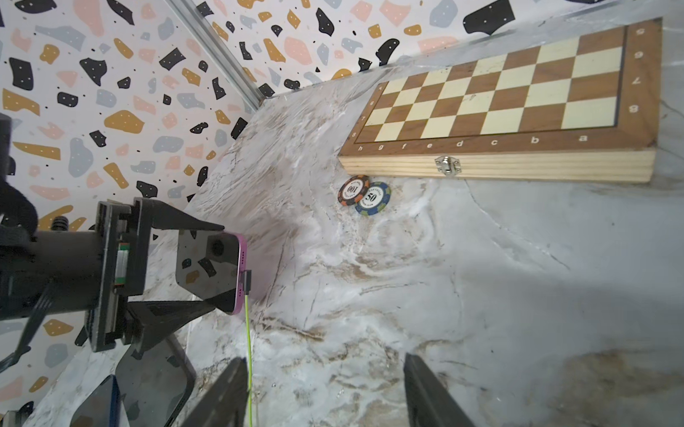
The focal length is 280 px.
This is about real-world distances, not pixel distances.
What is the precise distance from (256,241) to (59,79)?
0.458 meters

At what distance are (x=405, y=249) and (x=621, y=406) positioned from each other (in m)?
0.141

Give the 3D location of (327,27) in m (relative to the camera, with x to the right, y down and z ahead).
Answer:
(-0.026, -0.300, 0.484)

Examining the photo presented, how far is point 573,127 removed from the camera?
0.658ft

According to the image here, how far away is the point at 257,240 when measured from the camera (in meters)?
0.359

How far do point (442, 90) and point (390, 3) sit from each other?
209 mm

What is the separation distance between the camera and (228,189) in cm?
49.0

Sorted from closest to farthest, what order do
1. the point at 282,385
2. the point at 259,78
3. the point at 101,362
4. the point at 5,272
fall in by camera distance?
the point at 5,272 → the point at 282,385 → the point at 101,362 → the point at 259,78

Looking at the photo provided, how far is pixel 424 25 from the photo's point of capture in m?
0.417

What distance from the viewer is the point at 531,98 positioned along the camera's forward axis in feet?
0.757

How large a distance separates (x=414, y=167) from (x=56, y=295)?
11.50 inches

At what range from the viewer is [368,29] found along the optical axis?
0.456 metres

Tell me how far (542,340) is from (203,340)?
30.6 cm

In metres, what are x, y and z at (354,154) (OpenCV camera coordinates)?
(0.013, -0.059, 0.306)

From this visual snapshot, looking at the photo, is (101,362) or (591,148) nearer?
(591,148)

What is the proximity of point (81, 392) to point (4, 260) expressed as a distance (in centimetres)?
32.7

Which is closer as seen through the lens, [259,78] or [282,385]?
[282,385]

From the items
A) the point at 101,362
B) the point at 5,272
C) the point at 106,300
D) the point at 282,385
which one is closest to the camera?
the point at 5,272

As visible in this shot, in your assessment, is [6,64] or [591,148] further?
[6,64]

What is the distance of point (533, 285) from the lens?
0.187 meters

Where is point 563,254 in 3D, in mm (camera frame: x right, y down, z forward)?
(139, 24, 188)

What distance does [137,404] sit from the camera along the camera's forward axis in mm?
291

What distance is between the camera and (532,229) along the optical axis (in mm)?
206
